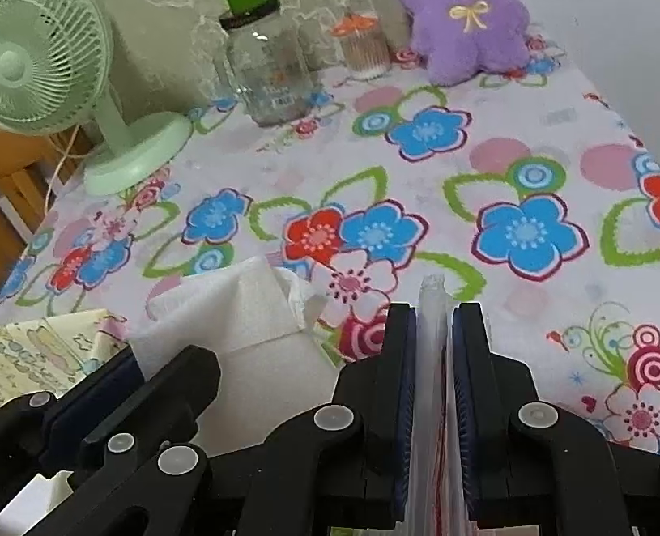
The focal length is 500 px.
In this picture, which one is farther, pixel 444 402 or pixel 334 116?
pixel 334 116

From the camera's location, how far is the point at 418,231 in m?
0.367

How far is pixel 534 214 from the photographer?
34.0cm

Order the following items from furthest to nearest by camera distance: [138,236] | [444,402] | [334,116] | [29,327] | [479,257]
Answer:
[334,116] → [138,236] → [479,257] → [29,327] → [444,402]

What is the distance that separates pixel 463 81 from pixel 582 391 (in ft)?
1.270

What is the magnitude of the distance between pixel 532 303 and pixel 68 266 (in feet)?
1.551

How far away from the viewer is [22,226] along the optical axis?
2.865 feet

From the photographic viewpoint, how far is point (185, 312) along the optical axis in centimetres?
14.7

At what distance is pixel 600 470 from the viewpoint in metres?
0.062

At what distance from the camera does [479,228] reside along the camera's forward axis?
0.348 meters

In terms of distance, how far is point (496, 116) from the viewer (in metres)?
0.440

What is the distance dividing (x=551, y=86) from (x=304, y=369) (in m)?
0.426

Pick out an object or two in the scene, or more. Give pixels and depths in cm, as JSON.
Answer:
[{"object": "tissue", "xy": [241, 311], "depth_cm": 15.7}]

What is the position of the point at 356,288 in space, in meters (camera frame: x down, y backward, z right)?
(0.014, -0.347, 0.018)

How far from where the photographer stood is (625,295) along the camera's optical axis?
266 millimetres

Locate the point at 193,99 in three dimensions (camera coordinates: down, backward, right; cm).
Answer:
(-24.2, -70.2, -21.2)

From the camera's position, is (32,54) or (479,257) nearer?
(479,257)

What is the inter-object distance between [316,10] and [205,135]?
0.222 m
